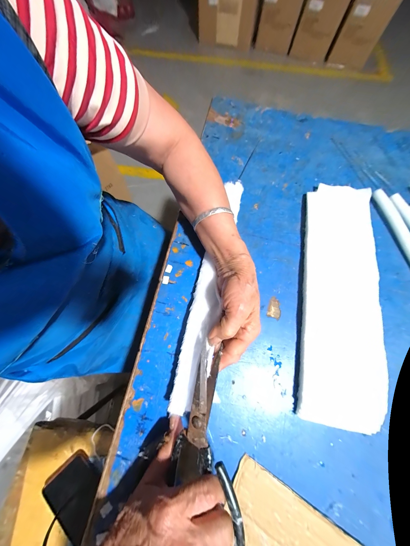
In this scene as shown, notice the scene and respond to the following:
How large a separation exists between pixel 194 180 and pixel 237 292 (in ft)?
0.499

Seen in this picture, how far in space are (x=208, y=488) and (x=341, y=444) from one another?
0.574 ft

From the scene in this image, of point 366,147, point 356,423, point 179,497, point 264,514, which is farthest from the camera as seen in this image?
point 366,147

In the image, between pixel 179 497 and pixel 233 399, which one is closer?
pixel 179 497

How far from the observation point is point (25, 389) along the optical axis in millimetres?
764

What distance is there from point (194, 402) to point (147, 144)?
299 mm

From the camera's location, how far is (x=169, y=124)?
221 millimetres

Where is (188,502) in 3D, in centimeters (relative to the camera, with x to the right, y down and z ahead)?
(-1.4, 18.8, 14.5)

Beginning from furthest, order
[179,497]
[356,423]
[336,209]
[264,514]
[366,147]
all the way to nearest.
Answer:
1. [366,147]
2. [336,209]
3. [356,423]
4. [264,514]
5. [179,497]

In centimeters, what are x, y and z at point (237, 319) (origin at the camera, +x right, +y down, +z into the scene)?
(3.3, 4.8, 18.2)

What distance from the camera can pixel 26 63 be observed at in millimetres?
119

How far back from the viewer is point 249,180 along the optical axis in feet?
1.112

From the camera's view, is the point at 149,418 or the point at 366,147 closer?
the point at 149,418

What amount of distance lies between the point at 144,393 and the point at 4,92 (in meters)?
0.298

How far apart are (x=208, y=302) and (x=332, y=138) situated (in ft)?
1.442

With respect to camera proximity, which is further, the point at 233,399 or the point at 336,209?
the point at 336,209

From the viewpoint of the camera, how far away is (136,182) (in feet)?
3.932

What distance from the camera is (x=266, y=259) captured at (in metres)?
0.292

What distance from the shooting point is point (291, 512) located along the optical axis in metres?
0.188

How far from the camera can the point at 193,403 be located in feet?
0.605

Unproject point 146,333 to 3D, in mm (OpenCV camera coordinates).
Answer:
(-82, 85, 247)

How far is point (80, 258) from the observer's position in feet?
0.616

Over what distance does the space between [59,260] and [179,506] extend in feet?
0.770
